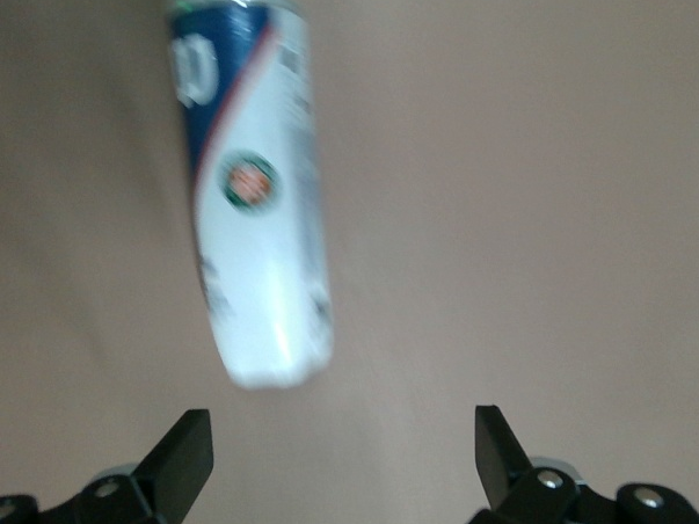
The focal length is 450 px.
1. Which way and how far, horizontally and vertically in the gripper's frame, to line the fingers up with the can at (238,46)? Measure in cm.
Left: 5.9 centimeters, up: 15.7 centimeters
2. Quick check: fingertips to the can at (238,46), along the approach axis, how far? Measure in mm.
86 millimeters
